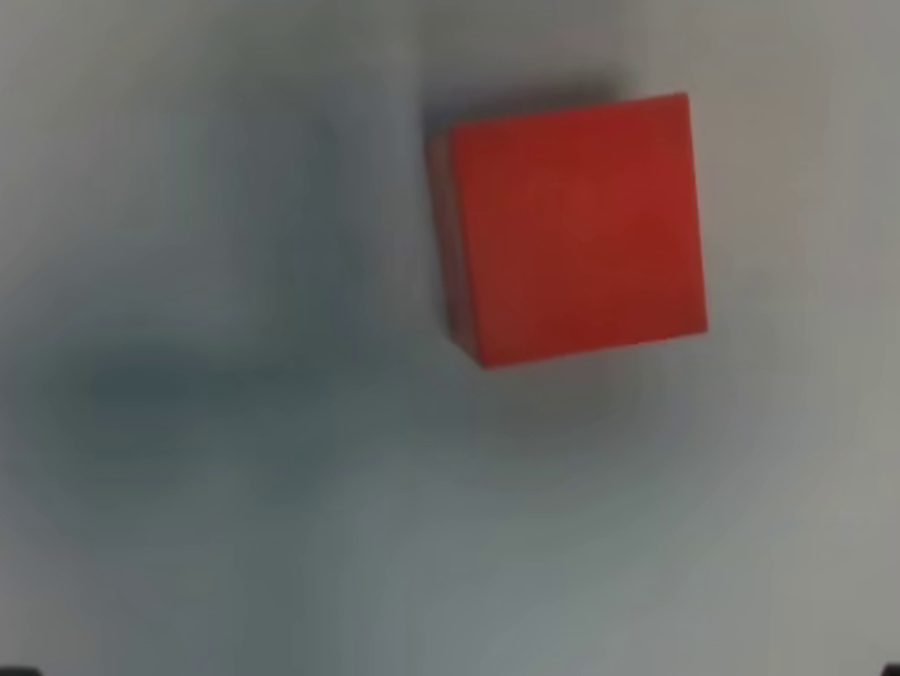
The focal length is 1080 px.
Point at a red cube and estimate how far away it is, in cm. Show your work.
Position in the image: (579, 223)
Edges: (554, 108), (588, 351)
Apparent span = √((588 - 554)² + (351 - 108)²) = 245 px
Actual span ≈ 4.0 cm
Distance = focal length · actual span / apparent span = 1080 · 4.0 / 245 = 17.6 cm
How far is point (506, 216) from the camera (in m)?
0.18
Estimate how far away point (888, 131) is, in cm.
22.3
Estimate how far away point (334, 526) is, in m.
0.22
